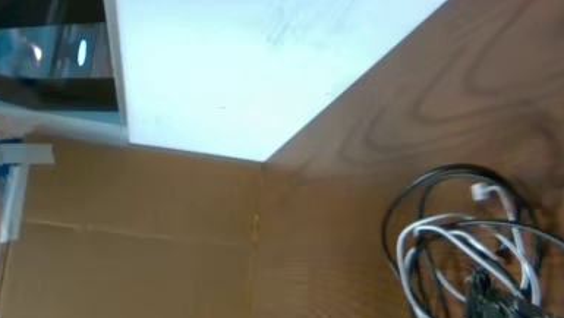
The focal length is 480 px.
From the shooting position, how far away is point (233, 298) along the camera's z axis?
114.2 centimetres

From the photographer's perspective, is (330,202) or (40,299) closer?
(330,202)

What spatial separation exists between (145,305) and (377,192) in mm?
709

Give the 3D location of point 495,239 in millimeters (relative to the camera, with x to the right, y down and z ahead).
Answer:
(167, 64, 404)

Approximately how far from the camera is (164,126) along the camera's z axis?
1003mm

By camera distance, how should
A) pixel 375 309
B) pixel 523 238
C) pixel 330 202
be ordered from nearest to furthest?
pixel 523 238, pixel 375 309, pixel 330 202

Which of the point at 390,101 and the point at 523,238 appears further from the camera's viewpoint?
the point at 390,101

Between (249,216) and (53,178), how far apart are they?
0.492m

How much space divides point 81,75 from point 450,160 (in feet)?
2.356

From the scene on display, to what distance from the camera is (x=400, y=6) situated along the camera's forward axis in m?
0.540

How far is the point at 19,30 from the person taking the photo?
751 millimetres

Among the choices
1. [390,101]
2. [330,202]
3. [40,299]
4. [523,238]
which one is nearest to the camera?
[523,238]

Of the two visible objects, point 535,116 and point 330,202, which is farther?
point 330,202

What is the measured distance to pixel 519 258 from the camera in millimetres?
371

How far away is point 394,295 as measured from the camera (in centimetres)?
53.4

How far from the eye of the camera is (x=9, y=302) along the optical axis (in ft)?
3.280

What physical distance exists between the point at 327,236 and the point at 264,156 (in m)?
0.459

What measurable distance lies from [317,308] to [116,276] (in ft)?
1.837

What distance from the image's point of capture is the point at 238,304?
114.2 centimetres

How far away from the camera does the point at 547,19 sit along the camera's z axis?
15.42 inches

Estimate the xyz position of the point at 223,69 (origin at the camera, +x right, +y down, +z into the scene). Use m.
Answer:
(-0.090, -0.136, 0.719)

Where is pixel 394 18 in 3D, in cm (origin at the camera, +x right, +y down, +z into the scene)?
(12.4, -15.9, 56.3)

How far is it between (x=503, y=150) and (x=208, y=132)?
0.698 m
